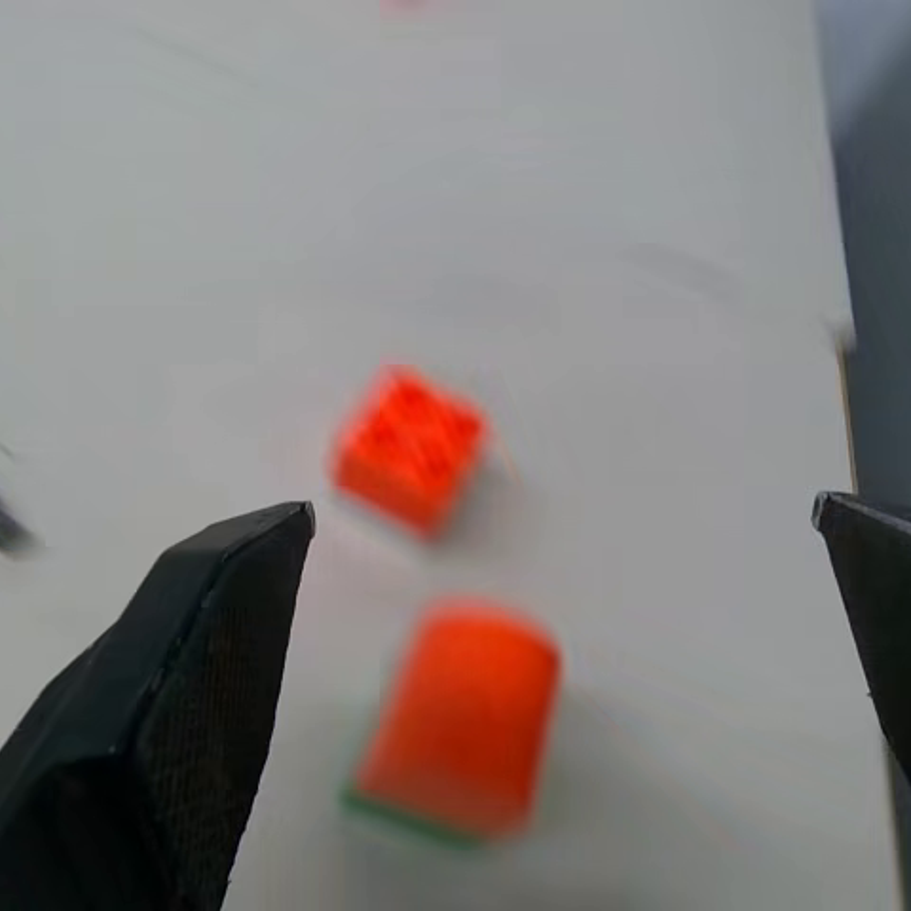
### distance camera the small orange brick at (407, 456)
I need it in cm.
about 18.8 cm

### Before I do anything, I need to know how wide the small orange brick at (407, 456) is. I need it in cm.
about 3.2 cm

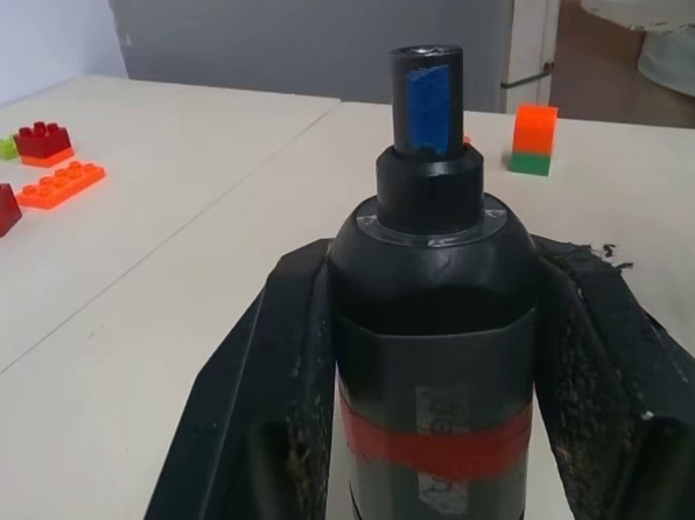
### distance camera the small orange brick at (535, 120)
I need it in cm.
about 45.5 cm

